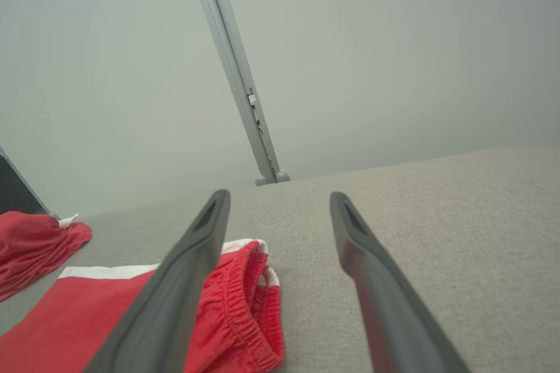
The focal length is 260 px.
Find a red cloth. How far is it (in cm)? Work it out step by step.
Position in the image: (24, 245)
Opposite edges: (2, 214), (40, 277)
Span in pixels = sqrt((40 - 2)^2 + (277 - 214)^2) = 74 px
Real span ≈ 10.9 cm
Depth = focal length * real span / span in pixels = 260 * 10.9 / 74 = 38.3 cm
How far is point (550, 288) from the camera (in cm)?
18.4
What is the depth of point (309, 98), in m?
0.65
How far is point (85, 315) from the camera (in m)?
0.26
